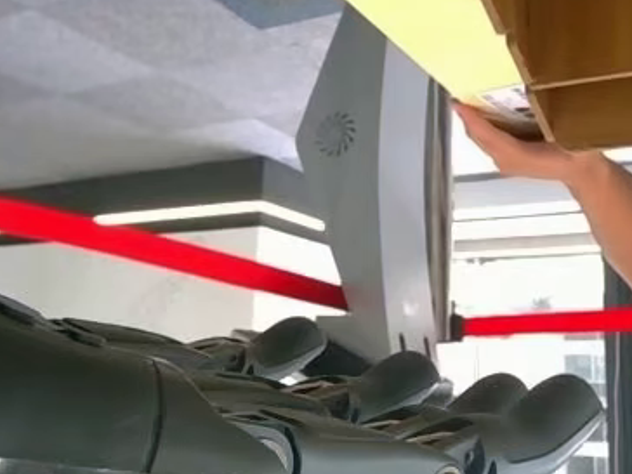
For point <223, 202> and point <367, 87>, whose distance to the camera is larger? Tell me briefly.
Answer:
Of point <223, 202> and point <367, 87>, the one sitting further away is point <223, 202>.
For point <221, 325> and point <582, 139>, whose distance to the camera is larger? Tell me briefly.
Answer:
Of point <221, 325> and point <582, 139>, the one sitting further away is point <221, 325>.
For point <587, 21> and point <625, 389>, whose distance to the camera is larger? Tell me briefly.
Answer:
Of point <587, 21> and point <625, 389>, the one sitting further away is point <625, 389>.
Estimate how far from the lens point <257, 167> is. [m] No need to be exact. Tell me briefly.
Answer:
Point <257, 167> sits 3.8 m from the camera.
